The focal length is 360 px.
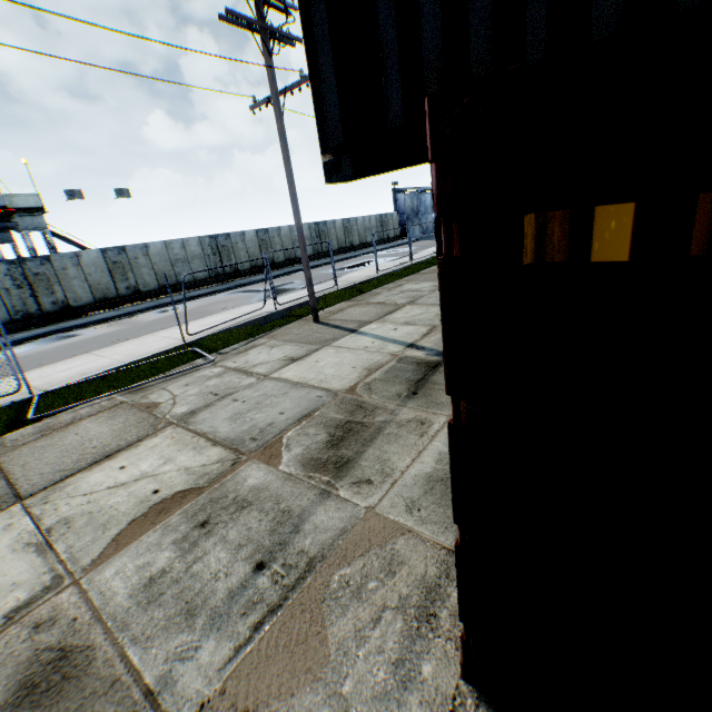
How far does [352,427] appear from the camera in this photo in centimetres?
504

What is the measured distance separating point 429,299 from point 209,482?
9257 millimetres

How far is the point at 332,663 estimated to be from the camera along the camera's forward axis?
92.4 inches

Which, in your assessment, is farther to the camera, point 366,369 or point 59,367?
point 59,367

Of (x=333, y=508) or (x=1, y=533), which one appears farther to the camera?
(x=1, y=533)

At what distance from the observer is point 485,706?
2.04 meters

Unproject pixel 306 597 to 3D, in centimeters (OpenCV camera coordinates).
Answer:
(-39, 190, 279)

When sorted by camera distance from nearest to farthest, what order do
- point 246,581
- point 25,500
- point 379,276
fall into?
point 246,581
point 25,500
point 379,276

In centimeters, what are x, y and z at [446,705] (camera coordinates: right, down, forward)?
(53, 203, 207)

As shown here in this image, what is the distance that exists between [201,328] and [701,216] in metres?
13.3

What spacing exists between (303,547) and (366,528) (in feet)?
1.97

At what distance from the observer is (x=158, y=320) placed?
1641cm

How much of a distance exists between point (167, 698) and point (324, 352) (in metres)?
6.47

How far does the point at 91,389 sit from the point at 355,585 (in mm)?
8257

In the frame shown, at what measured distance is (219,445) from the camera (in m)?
5.09

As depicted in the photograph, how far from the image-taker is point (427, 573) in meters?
2.84

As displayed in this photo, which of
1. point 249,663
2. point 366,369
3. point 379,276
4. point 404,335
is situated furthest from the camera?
point 379,276

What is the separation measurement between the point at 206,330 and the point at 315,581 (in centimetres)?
1075

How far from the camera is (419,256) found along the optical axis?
80.7 feet

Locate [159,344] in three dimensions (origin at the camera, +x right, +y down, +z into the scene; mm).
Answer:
(-6231, -371, 11297)

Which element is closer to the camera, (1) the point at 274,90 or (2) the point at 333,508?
(2) the point at 333,508

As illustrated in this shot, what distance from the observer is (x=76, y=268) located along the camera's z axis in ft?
64.0

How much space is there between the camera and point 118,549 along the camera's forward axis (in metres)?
3.54
